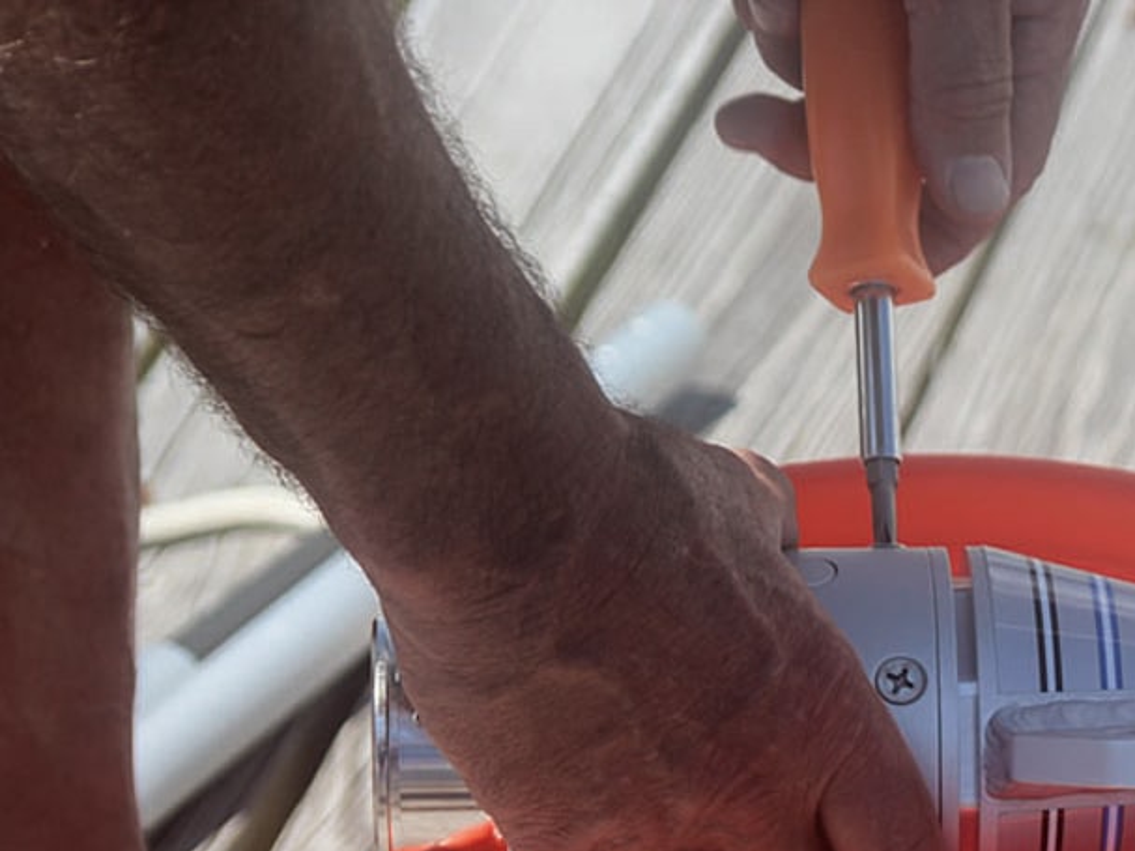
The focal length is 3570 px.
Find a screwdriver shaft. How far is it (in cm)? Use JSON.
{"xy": [877, 404], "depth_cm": 88.3}
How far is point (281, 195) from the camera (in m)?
0.683
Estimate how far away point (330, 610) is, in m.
1.258
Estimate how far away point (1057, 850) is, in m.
0.821
